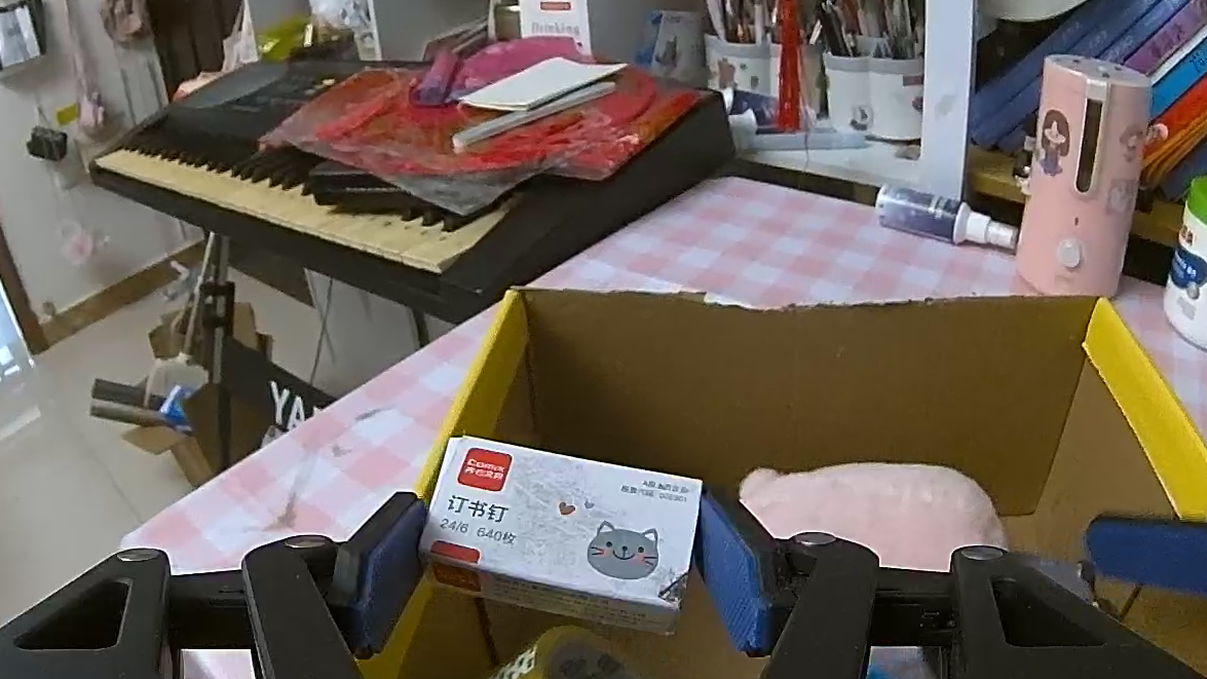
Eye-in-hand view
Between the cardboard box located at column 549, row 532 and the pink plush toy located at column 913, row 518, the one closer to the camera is the cardboard box.
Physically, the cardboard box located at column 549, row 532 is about 2 in in length.
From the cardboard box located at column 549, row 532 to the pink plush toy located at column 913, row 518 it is 6 in.
